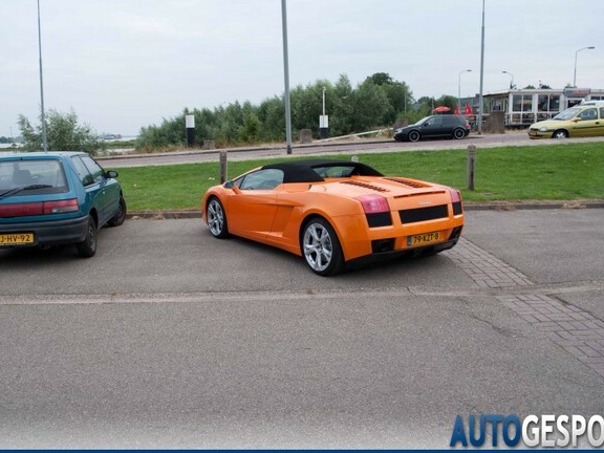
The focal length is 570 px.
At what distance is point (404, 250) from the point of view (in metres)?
6.25

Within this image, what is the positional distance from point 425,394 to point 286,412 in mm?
890

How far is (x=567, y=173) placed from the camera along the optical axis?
14.3 m

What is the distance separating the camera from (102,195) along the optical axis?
8.50 meters

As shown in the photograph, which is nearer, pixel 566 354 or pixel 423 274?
pixel 566 354

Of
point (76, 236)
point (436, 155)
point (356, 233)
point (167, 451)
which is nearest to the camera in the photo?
point (167, 451)

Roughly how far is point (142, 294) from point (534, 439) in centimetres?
414

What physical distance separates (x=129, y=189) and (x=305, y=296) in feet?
32.8

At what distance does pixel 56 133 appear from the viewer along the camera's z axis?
118 feet

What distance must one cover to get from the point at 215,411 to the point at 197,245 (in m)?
5.01

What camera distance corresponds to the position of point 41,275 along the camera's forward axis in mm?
6799

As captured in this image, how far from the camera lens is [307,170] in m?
7.35

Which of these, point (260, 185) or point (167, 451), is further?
point (260, 185)

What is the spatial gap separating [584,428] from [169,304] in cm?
376

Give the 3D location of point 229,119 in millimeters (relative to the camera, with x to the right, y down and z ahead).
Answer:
(-7860, -11592, 61153)

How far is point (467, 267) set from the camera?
682 centimetres

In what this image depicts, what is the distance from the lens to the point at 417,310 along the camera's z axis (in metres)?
5.29

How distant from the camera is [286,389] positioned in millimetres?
3676

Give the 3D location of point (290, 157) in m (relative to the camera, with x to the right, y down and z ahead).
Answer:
(-0.39, -2.43, 20.12)

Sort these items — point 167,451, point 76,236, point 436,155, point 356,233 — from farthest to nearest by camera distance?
point 436,155
point 76,236
point 356,233
point 167,451

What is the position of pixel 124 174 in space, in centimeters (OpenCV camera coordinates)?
(-568, -166, 1807)

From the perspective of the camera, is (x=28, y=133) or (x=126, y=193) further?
(x=28, y=133)

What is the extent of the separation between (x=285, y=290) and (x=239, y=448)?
3.06 meters
